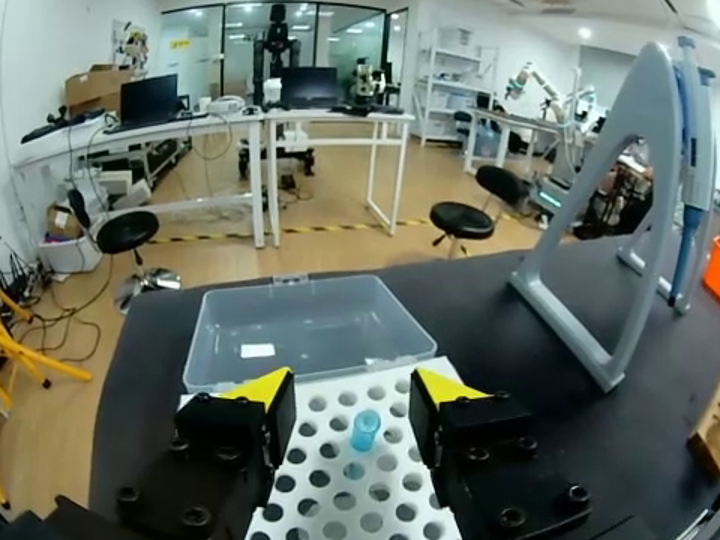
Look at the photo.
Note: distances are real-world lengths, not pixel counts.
distance between pixel <185, 171> and pixel <434, 386> ... 3.41 metres
depth to pixel <359, 489> ... 0.09 metres
pixel <263, 29> distance from viewpoint ... 4.00 metres
measured distance pixel <359, 489> to pixel <489, 129> ... 4.47 metres
point-to-point distance pixel <522, 417>–pixel <86, 170> ... 2.86 metres
pixel <185, 171> distance to camera ... 2.80 metres
pixel <489, 129> depth ... 3.72 metres
pixel <522, 417> range from camera ... 0.07 metres
